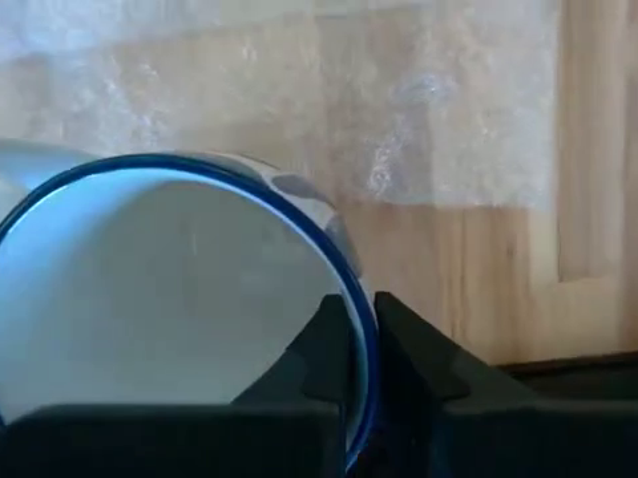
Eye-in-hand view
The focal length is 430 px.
[request] Is the spot at pixel (92, 124) more distant from the camera than 0.11 m?
A) Yes B) No
[reply] A
[request] Is the spot at pixel (145, 259) more distant from the camera than 0.2 m?
A) Yes B) No
[reply] B
[request] Is the spot at pixel (473, 36) more distant from the camera than 0.1 m?
A) Yes B) No
[reply] A
